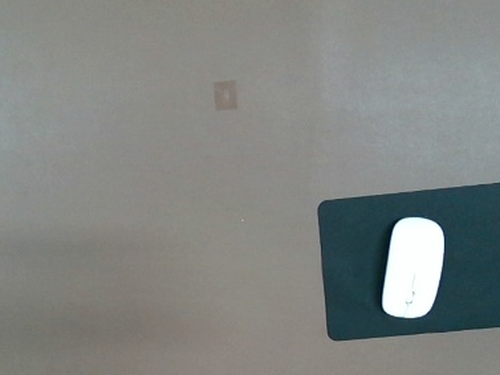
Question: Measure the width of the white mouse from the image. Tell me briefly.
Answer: The white mouse: about 2.2 inches.

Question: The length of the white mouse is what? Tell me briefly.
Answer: around 4.4 inches

